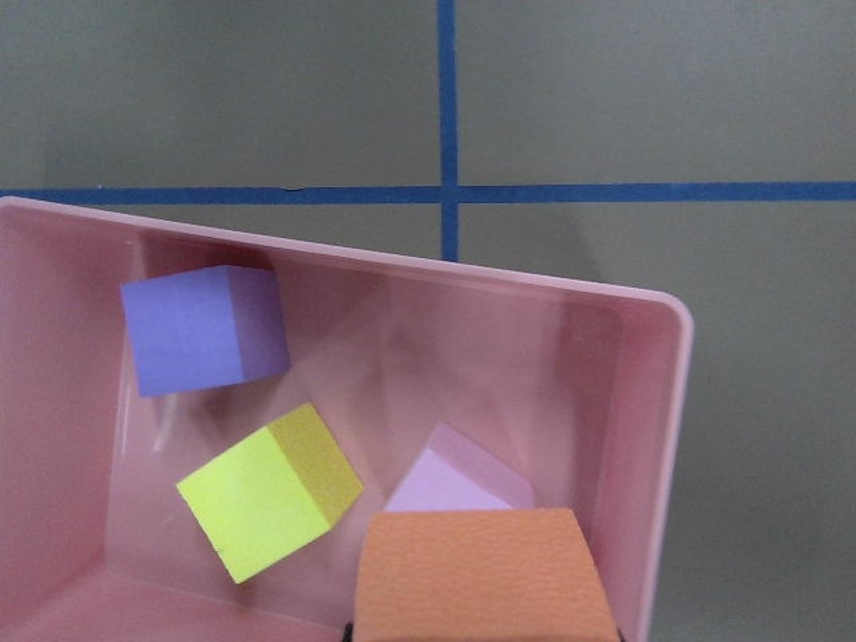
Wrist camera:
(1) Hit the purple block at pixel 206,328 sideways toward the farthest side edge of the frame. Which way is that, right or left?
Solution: right
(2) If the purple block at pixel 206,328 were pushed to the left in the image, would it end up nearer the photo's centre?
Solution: no
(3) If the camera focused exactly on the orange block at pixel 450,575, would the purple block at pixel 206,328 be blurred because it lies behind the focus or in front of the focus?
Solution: behind the focus
